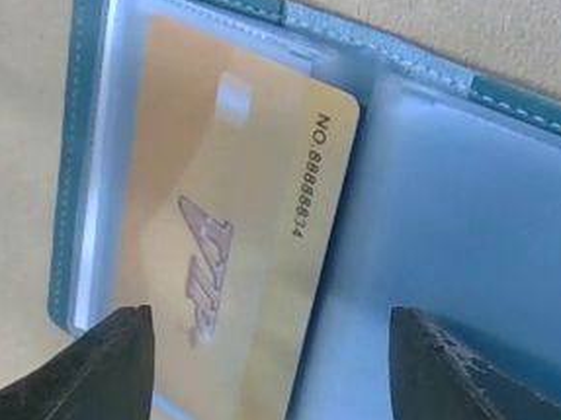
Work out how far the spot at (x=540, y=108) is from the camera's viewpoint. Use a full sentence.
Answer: The camera sees the spot at (x=540, y=108) at a depth of 136 millimeters.
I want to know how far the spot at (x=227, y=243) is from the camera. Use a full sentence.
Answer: The photo places the spot at (x=227, y=243) at a depth of 177 millimeters.
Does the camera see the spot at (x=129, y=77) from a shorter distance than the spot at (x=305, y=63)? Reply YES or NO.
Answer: NO.
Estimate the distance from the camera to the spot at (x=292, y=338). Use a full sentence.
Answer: Seen from the camera, the spot at (x=292, y=338) lies at a depth of 171 millimeters.
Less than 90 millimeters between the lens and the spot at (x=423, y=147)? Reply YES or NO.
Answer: NO.
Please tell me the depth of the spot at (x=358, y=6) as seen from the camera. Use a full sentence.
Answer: The distance between the lens and the spot at (x=358, y=6) is 157 millimeters.
